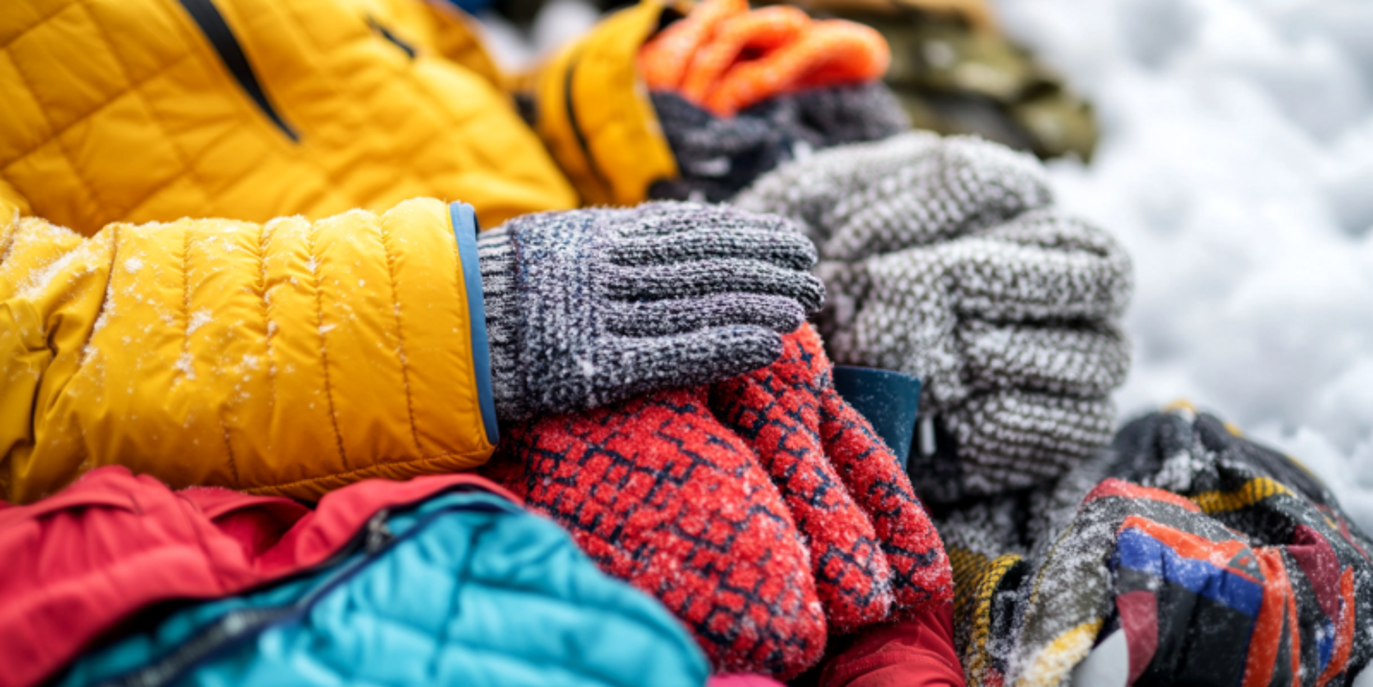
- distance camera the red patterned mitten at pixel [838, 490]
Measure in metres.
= 0.369
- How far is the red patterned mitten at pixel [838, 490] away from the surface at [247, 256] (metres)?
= 0.252
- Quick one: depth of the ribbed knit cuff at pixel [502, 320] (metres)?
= 0.369
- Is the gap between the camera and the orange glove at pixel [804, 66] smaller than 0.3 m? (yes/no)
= No.
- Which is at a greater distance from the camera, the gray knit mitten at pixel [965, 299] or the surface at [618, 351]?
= gray knit mitten at pixel [965, 299]
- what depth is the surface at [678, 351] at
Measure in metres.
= 0.359
